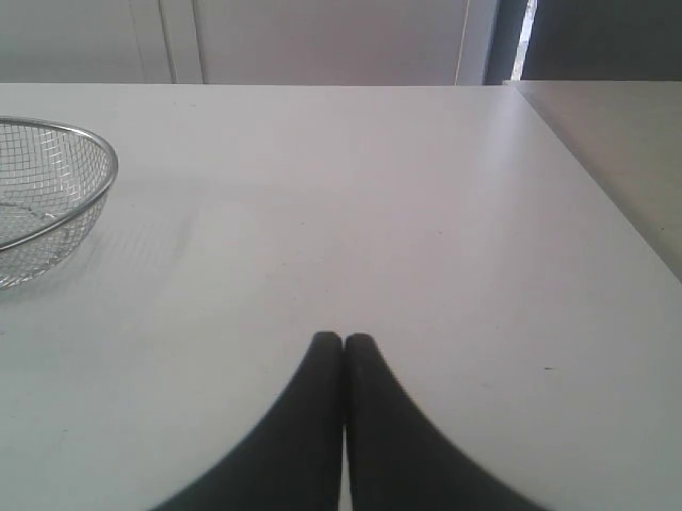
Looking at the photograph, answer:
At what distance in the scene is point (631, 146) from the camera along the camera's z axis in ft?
1.90

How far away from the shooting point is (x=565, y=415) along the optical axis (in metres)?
0.29

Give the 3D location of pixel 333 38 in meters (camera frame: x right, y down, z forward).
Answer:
(-0.014, -0.407, 1.104)

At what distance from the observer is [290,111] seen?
63.0cm

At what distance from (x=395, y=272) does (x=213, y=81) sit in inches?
35.61

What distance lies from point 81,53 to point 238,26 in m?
0.33

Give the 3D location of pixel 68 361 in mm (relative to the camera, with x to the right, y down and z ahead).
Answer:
(-162, 77, 317)

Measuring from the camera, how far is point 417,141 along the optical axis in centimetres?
57.2

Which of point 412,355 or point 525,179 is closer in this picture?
point 412,355

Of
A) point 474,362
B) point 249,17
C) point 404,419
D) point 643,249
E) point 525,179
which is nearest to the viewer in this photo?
point 404,419

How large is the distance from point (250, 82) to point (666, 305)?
975 mm

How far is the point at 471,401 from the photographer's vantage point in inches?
11.76

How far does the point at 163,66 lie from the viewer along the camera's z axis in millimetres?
1130

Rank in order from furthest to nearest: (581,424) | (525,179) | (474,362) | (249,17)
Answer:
(249,17)
(525,179)
(474,362)
(581,424)

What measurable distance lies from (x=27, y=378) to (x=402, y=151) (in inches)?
15.17

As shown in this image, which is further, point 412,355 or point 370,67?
point 370,67

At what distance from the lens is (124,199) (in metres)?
0.46

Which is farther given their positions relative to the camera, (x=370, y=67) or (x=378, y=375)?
(x=370, y=67)

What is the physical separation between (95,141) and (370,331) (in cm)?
25.9

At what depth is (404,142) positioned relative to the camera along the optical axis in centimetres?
56.9

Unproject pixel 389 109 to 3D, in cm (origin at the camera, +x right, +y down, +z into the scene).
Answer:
(6.1, -15.1, 64.1)

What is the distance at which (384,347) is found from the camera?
33.1 cm

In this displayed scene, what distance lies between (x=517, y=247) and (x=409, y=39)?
808 mm
